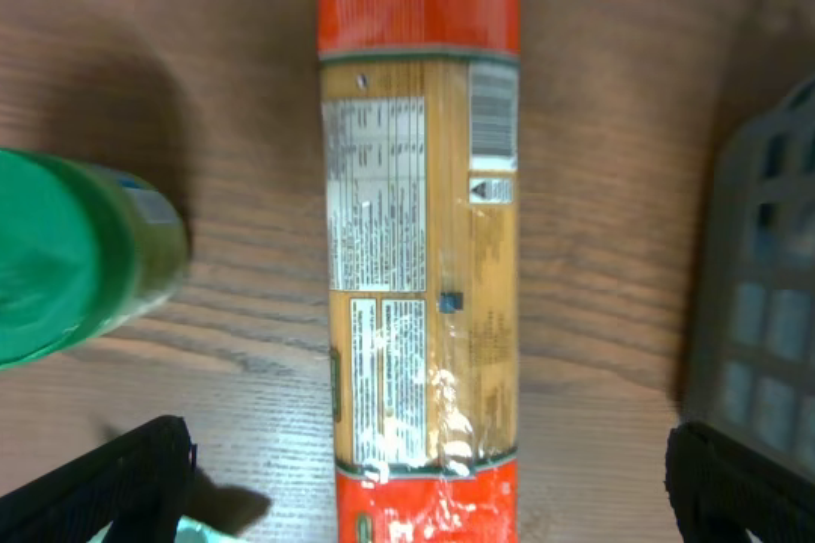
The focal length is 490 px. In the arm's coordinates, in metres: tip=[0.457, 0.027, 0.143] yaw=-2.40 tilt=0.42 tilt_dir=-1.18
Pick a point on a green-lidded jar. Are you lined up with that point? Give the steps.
Green-lidded jar: at (64, 234)
Where the gripper would land: (382, 330)
Offset right in the picture ≈ -0.099 m
Offset up in the picture ≈ 0.041 m
Picture right, in the arm's axes = (cos(yaw), sin(yaw)) = (cos(-2.40), sin(-2.40)) = (-0.737, -0.675)
Picture up, in the arm's axes = (-sin(yaw), cos(yaw)) = (0.675, -0.737)
Move = offset right · picture right + offset up · picture up = -0.099 · (-0.737, -0.675) + 0.041 · (0.675, -0.737) = (0.101, 0.037) m
Goal = tip + move = (0.457, 0.027) + (0.101, 0.037) = (0.558, 0.064) m
Length of the move = √(0.101² + 0.037²) = 0.108 m
Lined up (within 0.02 m)? 0.108 ≥ 0.02, so no
